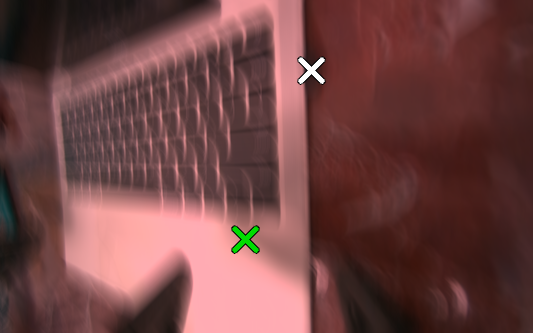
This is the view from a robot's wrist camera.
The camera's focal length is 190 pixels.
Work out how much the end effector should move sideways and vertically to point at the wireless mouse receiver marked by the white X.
Right 0.9 inches, then up 3.3 inches
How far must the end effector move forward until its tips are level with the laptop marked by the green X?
0.8 inches
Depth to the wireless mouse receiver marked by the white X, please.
3.7 inches
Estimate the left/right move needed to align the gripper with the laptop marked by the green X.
Left 0.4 inches
